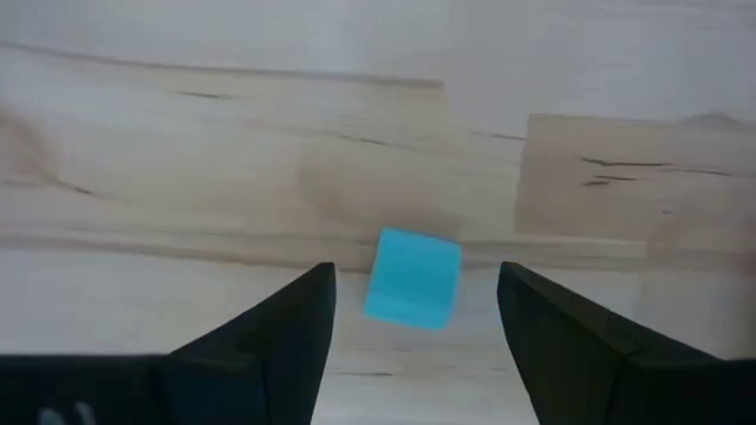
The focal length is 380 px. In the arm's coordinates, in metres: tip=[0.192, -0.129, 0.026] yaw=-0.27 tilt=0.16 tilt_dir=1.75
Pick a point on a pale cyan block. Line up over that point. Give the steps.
Pale cyan block: at (411, 280)
Going straight down, the gripper lands at: (417, 245)
Offset right in the picture ≈ -0.002 m
Offset up in the picture ≈ -0.012 m
Picture right, in the arm's axes = (cos(yaw), sin(yaw)) = (cos(-0.27), sin(-0.27)) = (0.964, -0.267)
Picture up, in the arm's axes = (-sin(yaw), cos(yaw)) = (0.267, 0.964)
Move = offset right * picture right + offset up * picture up = -0.002 * (0.964, -0.267) + (-0.012) * (0.267, 0.964) = (-0.005, -0.011) m
Goal = tip + move = (0.192, -0.129) + (-0.005, -0.011) = (0.187, -0.140) m
Distance to move = sqrt((-0.005)^2 + (-0.011)^2) = 0.012 m
Lined up before moving (within 0.02 m)? 0.012 < 0.02, so yes
